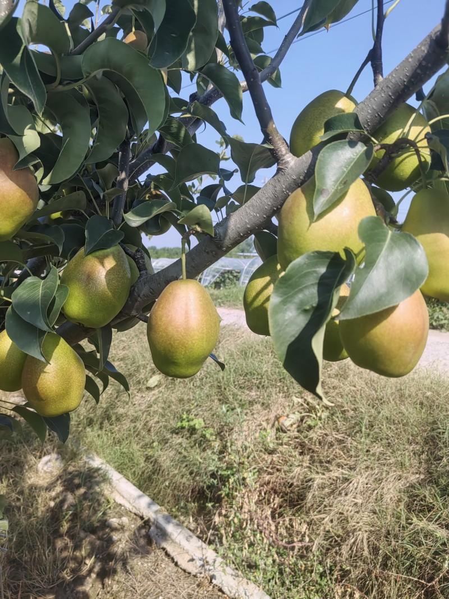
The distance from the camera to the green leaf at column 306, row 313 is 0.42 meters.
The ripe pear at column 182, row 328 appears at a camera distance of 0.58 meters.
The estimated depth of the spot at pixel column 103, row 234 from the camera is 0.64 meters.
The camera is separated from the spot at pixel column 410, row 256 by 0.41 meters.
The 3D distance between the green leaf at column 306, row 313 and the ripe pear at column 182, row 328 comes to 0.19 meters.
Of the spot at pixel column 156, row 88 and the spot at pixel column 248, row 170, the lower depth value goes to the spot at pixel column 156, row 88.
